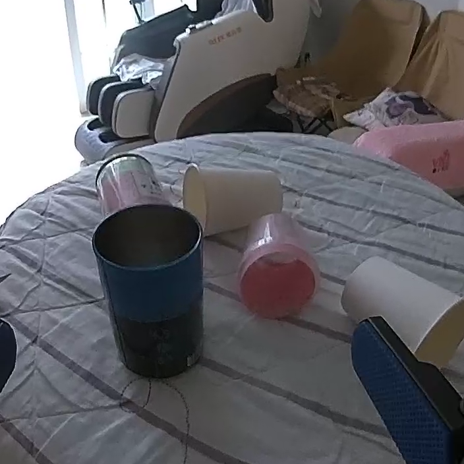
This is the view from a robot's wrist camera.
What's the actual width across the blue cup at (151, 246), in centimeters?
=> My estimate is 5.8 cm.
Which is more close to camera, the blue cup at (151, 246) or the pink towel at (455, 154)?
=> The blue cup is nearer.
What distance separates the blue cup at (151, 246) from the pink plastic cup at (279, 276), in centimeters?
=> Close to 9.9 cm.
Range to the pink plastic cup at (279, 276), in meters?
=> It's 0.291 m away.
